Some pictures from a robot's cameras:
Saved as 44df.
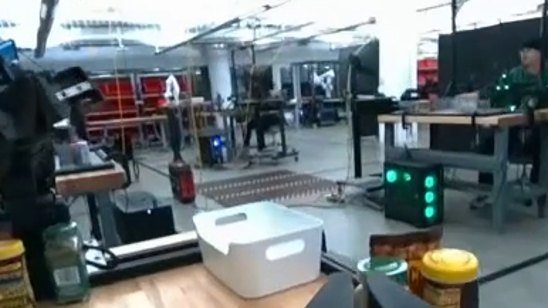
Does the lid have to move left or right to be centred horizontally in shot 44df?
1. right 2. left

2.

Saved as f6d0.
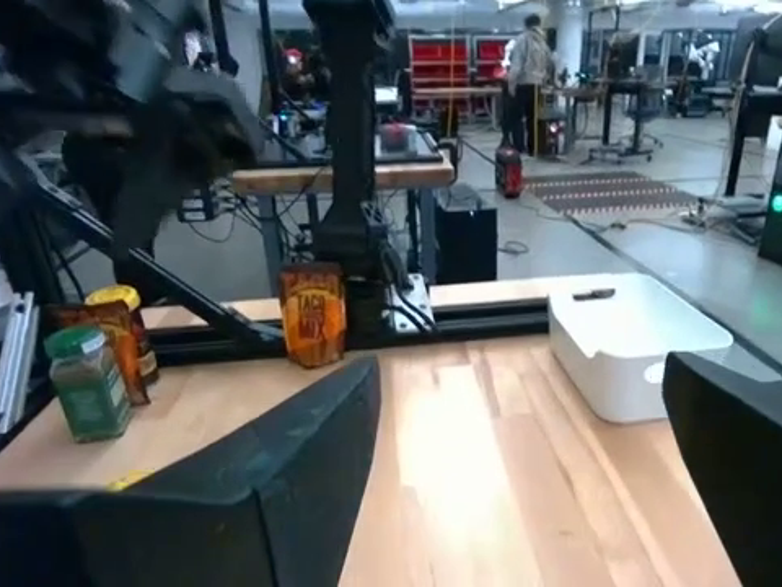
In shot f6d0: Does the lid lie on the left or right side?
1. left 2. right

1.

